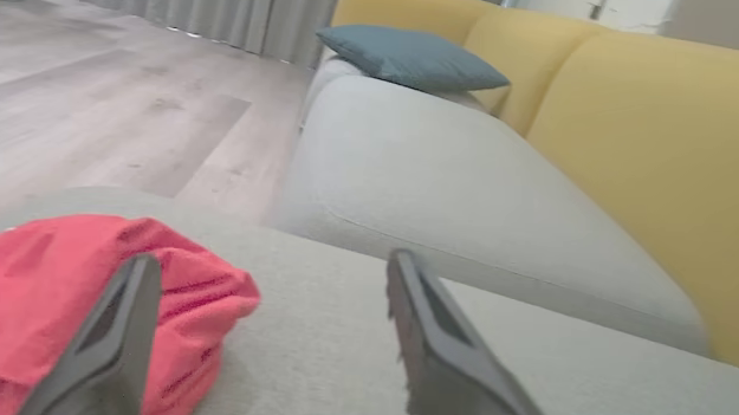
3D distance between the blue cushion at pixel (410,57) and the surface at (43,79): 1.2m
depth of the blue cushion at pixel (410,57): 1.8m
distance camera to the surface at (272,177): 1.7m
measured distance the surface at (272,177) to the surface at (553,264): 1.1m
